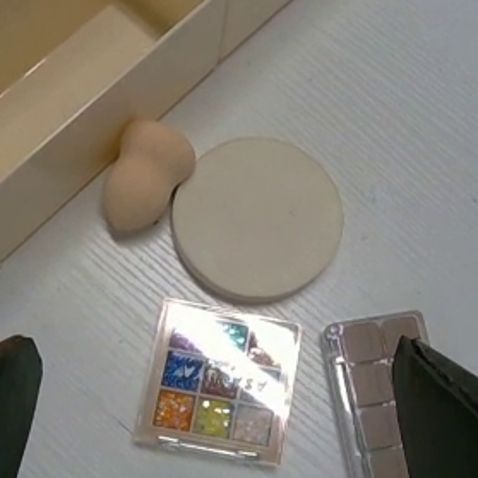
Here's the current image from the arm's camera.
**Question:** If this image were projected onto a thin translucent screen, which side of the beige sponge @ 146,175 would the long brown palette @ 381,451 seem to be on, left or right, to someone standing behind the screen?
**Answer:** Left

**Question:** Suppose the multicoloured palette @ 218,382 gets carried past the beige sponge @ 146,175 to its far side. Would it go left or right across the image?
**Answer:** Left

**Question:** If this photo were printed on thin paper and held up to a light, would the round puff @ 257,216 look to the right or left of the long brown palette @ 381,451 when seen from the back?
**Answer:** Right

